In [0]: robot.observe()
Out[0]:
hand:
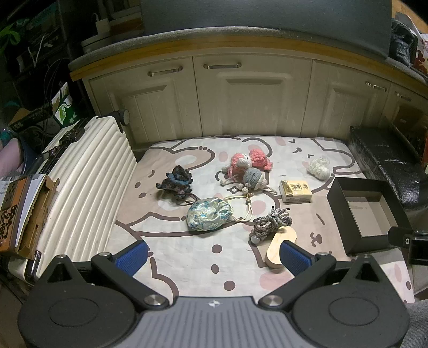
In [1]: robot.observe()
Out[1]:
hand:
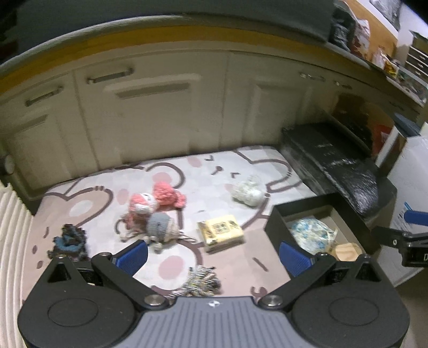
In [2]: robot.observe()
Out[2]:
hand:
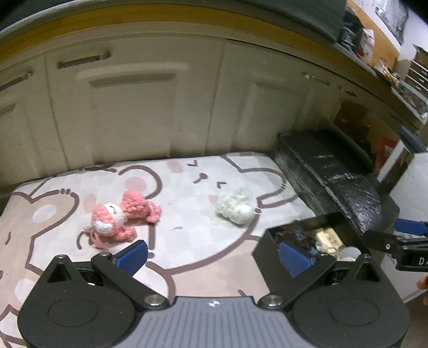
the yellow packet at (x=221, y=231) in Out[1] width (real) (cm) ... 7.3
